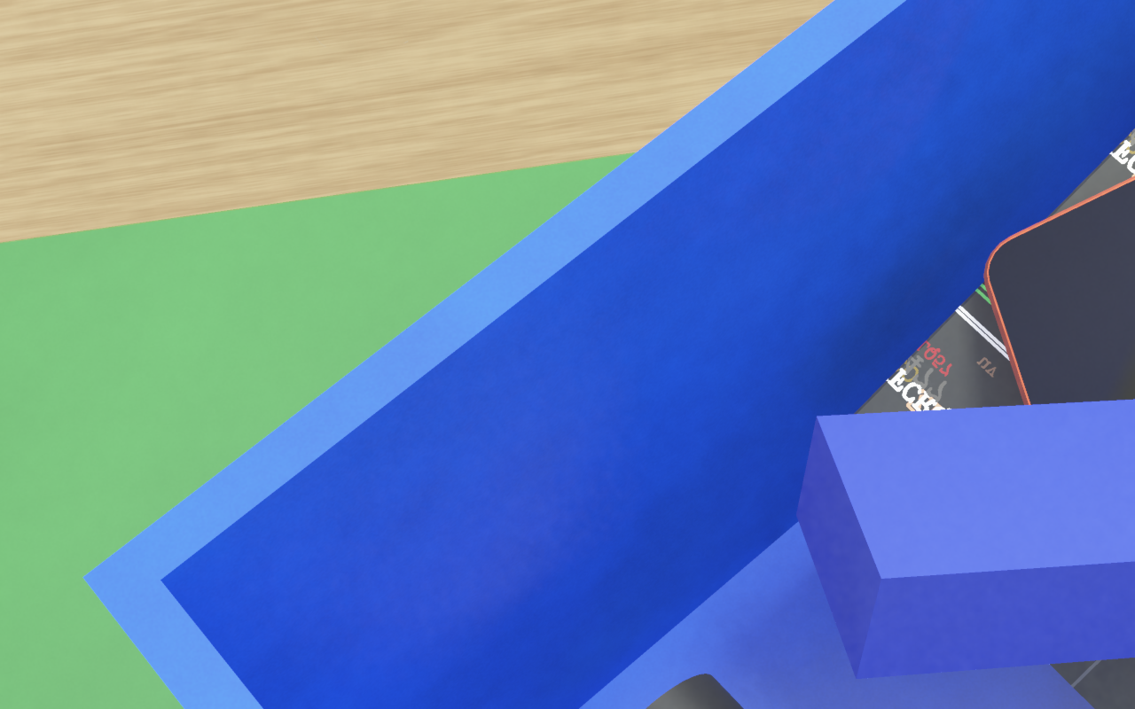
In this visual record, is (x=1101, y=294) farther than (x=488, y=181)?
No

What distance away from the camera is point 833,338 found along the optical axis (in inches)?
20.14

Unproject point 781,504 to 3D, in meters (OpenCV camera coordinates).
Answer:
(0.065, 0.045, 0.570)

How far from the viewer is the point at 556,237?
1.288 feet

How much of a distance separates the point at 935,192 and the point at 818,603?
0.479 feet

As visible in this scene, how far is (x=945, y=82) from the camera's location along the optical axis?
0.45 meters

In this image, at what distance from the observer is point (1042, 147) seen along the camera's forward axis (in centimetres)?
52.2

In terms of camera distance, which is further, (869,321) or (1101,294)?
(869,321)

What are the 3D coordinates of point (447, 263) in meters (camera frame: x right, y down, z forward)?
(-0.042, -0.032, 0.659)

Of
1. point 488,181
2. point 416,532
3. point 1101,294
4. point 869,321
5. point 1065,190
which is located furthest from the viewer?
point 488,181

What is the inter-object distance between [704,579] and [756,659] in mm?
29

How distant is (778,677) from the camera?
1.857 feet

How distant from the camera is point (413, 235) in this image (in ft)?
2.19

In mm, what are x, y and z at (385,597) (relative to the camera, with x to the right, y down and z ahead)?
(-42, 56, 434)

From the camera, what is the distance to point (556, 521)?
1.539ft

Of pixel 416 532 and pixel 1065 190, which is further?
pixel 1065 190

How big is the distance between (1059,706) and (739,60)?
2.191 feet

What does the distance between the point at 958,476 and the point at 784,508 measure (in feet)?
0.59

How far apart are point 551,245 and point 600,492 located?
0.335 ft

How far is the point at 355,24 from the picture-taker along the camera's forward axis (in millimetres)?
1096

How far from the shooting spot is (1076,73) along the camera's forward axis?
1.652ft

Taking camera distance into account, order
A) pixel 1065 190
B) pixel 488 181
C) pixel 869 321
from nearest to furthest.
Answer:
pixel 869 321 → pixel 1065 190 → pixel 488 181

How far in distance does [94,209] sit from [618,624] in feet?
2.55
